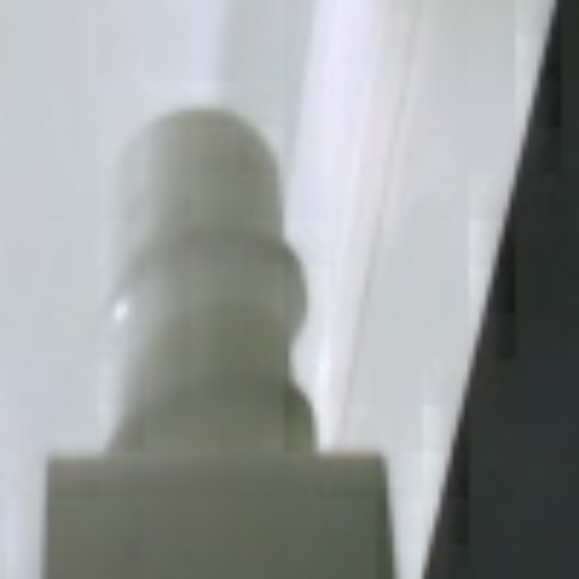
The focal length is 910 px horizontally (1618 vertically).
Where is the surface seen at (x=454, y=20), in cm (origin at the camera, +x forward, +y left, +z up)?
(14.7, -2.5, 2.4)

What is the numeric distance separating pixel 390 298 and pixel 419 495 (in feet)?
0.09

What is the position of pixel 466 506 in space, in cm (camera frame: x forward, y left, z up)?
(21.0, -3.8, -2.7)

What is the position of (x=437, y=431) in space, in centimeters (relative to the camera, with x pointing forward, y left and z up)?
(16.9, -2.6, -1.4)

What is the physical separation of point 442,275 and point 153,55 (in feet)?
0.18

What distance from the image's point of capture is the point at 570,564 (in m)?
0.22

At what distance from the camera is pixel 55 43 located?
0.15 metres

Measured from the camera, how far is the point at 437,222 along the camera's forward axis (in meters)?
0.16

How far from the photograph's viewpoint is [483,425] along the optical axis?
20.4 cm

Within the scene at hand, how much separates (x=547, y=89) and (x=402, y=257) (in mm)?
44

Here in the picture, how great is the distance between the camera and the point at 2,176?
15.7 centimetres

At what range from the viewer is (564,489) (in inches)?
8.50

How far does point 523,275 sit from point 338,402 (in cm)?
5.2

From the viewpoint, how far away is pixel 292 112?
0.17 meters

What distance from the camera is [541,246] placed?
0.19m

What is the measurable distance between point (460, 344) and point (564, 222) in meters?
0.04

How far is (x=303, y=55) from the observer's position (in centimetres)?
16.5
